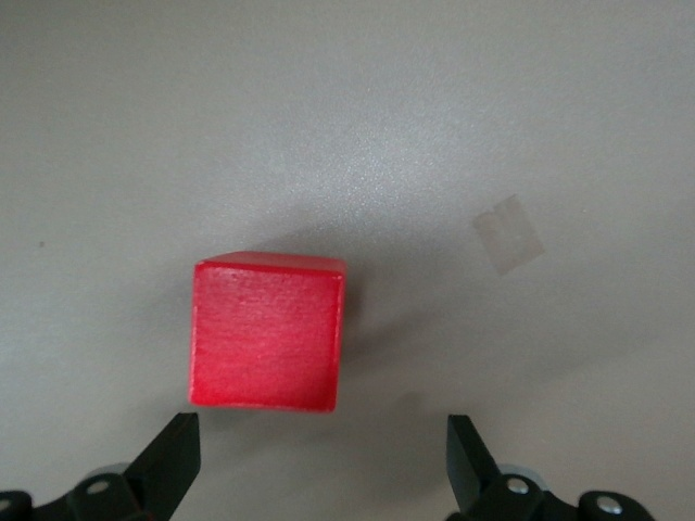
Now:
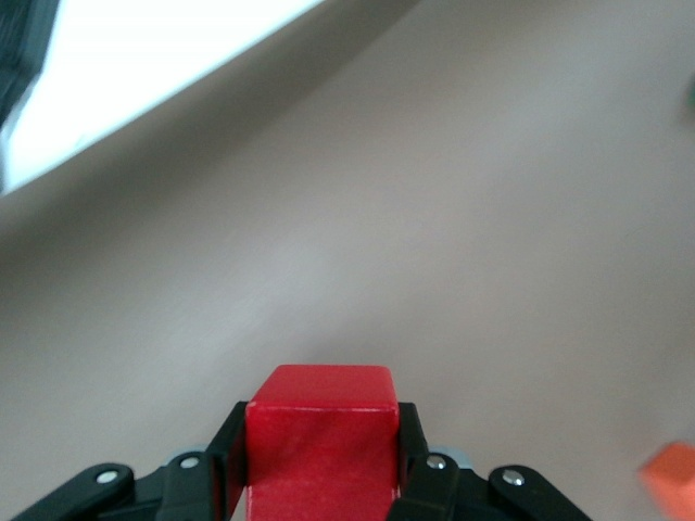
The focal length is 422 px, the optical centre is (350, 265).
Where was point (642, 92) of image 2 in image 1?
out of view
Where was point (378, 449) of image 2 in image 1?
moved
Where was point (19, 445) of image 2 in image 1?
[211, 61]
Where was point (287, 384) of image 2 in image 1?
moved
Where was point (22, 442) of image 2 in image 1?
[216, 57]
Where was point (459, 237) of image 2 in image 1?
out of view
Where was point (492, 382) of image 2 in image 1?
out of view
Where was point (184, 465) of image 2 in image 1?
on the gripper
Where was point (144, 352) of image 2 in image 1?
out of view
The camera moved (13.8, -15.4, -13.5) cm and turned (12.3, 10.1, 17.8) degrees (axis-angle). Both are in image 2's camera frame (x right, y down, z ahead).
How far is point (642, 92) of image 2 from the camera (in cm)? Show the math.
In image 1: out of view, so can't triangulate
Estimated depth ~ 46.4 cm
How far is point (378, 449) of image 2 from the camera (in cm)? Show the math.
In image 1: it moved, so can't triangulate
Estimated depth ~ 13.4 cm
